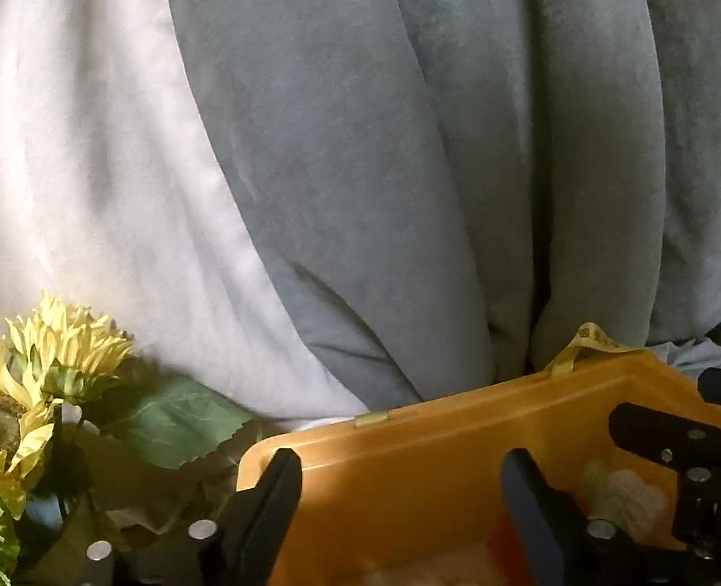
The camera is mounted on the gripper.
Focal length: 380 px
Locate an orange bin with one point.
(406, 425)

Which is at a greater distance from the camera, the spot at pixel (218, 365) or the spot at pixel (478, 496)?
the spot at pixel (218, 365)

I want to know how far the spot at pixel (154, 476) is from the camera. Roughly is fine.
about 27 centimeters

